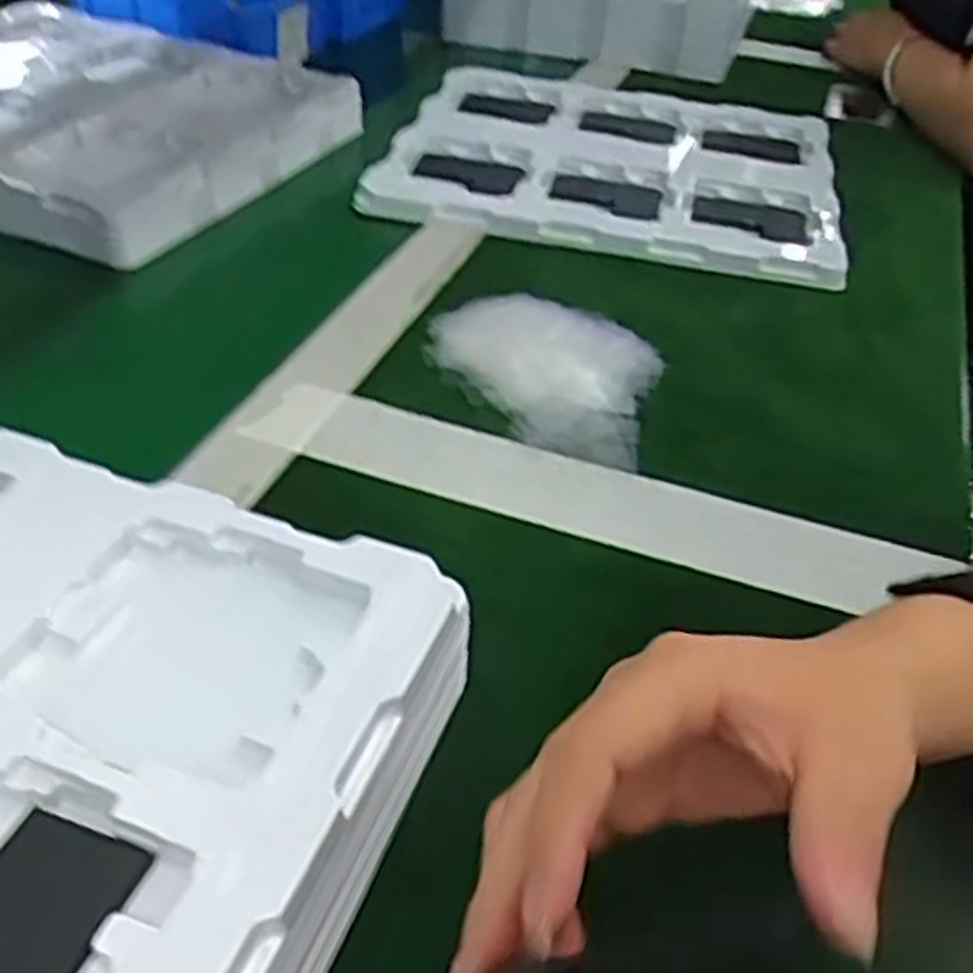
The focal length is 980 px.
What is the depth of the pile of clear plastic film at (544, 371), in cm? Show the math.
Edges: (427, 326), (650, 389)
Physical size ≈ 12.1 cm
Size in the image = √((650 - 427)² + (389 - 326)²) = 232 px
Distance from the camera = focal length × physical size / size in the image = 980 × 12.1 / 232 = 51.1 cm
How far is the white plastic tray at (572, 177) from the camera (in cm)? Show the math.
Edges: (361, 174), (846, 247)
Physical size ≈ 36.3 cm
Size in the image = √((846 - 361)² + (247 - 174)²) = 490 px
Distance from the camera = focal length × physical size / size in the image = 980 × 36.3 / 490 = 72.6 cm
